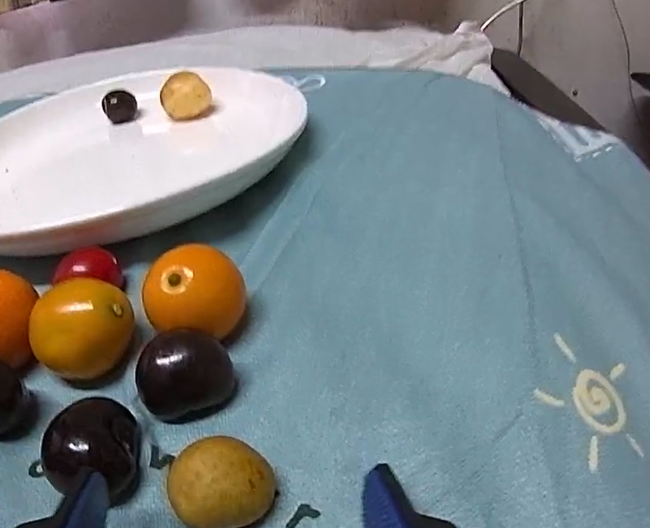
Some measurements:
**Quick one: depth of the surface at (492, 234)?
A. 28.8 in
B. 7.9 in
C. 15.1 in**
B.

**What's the camera depth reading for the surface at (409, 57)?
A. 34.7 in
B. 17.2 in
C. 70.2 in
D. 8.5 in**
B.

**Give the depth of the surface at (67, 129) relative to the camera.
A. 14.1 in
B. 27.8 in
C. 3.7 in
D. 7.2 in**
A.

**camera to the surface at (122, 17) distance pls
A. 39.5 in
B. 26.2 in**
A.

